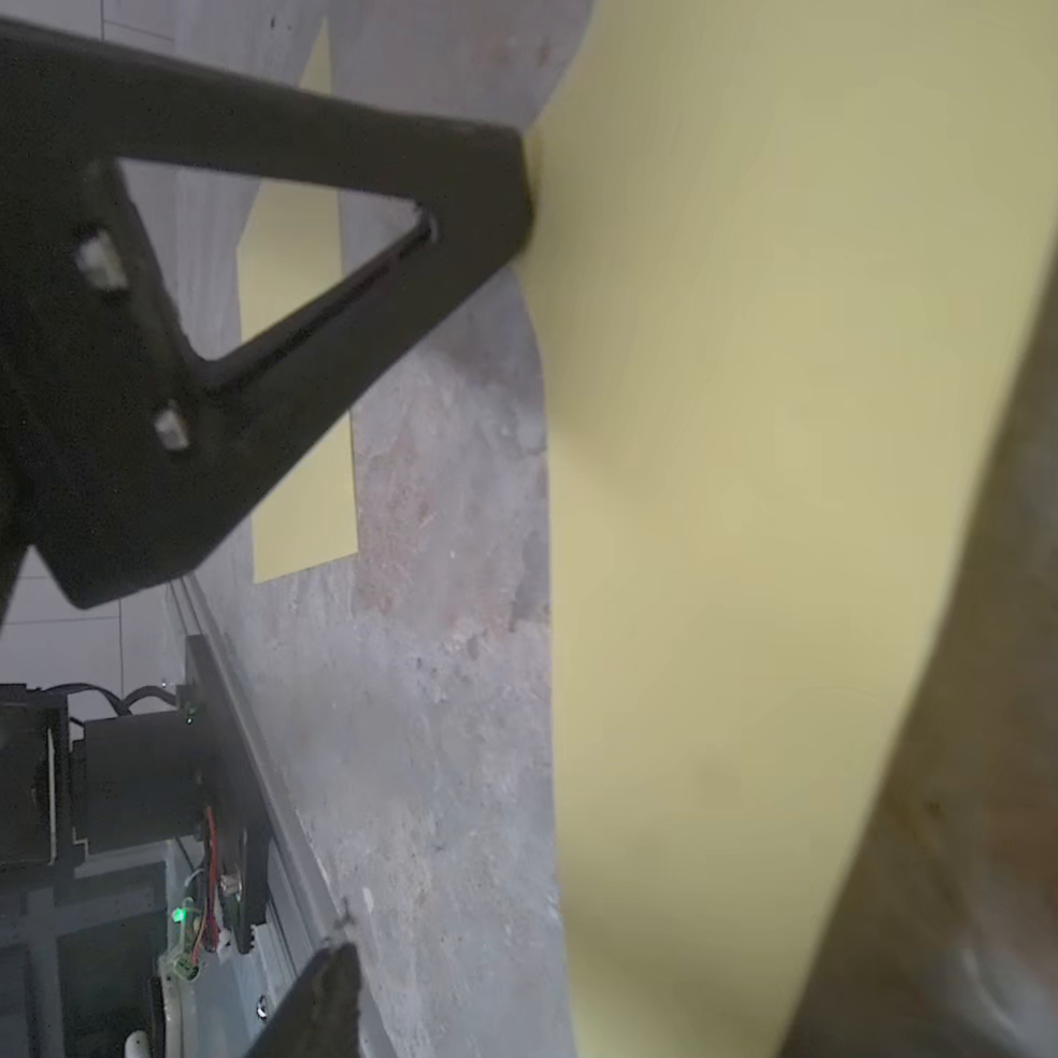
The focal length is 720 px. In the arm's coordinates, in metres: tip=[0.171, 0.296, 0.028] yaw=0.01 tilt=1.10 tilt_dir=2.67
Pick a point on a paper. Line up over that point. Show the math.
Paper: pixel (810, 134)
Where the gripper would land: (628, 937)
Error right in the picture ≈ 0.032 m
Error up in the picture ≈ 0.091 m
Picture right, in the arm's axes = (cos(yaw), sin(yaw)) = (cos(0.01), sin(0.01)) = (1.000, 0.010)
Picture up, in the arm's axes = (-sin(yaw), cos(yaw)) = (-0.010, 1.000)
Move = error right × picture right + error up × picture up = 0.032 × (1.000, 0.010) + 0.091 × (-0.010, 1.000) = (0.031, 0.091) m
Target = tip + move = (0.171, 0.296) + (0.031, 0.091) = (0.202, 0.387) m
Distance to move = √(0.031² + 0.091²) = 0.096 m
Already lined up (within 0.02 m)? 0.096 ≥ 0.02, so no
